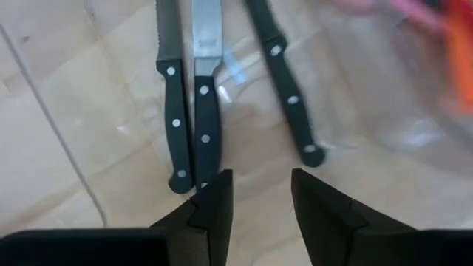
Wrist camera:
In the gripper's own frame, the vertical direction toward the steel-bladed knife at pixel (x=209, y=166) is down.
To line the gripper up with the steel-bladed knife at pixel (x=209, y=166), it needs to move 0.032 metres left.
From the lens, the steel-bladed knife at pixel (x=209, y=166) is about 0.181 metres away.
